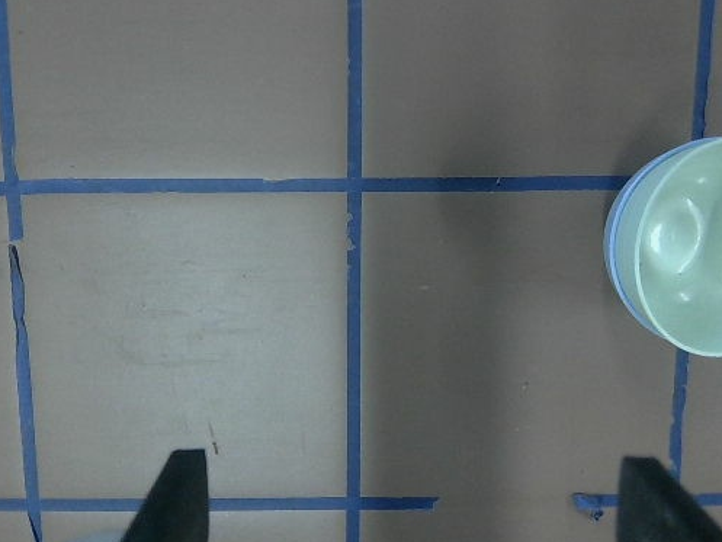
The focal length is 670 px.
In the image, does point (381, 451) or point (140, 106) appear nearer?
point (140, 106)

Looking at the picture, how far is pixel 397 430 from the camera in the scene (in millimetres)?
506

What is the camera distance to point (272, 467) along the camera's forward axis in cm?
50.8

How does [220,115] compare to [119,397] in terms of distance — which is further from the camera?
[119,397]

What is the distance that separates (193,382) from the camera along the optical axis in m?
0.49

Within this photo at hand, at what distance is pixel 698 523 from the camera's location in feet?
0.39

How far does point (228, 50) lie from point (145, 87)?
6.3 centimetres

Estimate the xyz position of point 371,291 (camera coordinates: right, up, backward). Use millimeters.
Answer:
(7, -15, -486)

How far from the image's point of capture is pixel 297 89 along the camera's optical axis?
460 mm

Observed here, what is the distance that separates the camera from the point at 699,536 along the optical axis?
0.382 ft

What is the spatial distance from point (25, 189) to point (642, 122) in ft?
1.43

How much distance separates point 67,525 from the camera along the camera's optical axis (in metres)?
0.51

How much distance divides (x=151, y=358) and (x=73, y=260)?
0.295 feet

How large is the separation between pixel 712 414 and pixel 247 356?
347 millimetres

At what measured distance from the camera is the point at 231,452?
0.51 m

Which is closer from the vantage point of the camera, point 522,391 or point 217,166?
point 217,166

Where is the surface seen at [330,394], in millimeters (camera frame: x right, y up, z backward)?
(-23, -91, -499)

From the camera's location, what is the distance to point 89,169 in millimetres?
465

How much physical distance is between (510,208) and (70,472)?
38.0cm

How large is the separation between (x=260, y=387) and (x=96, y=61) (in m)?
0.26

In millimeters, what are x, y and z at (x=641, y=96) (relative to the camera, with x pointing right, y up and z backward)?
(194, 121, -471)
